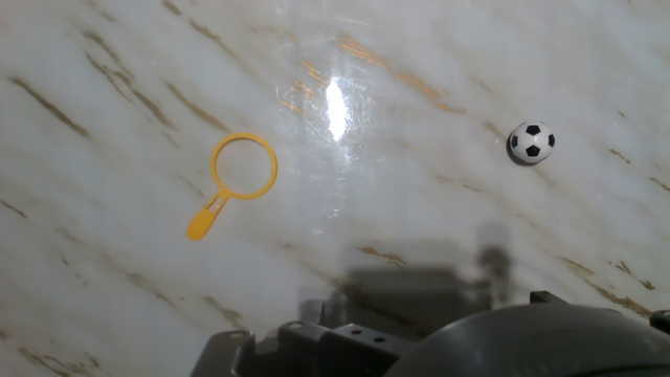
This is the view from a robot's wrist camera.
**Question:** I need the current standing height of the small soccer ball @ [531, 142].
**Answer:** 3.3 cm.

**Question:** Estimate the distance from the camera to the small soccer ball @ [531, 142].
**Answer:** 39.5 cm.

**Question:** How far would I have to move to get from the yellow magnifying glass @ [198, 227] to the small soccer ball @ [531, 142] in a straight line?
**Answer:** 29.8 cm.

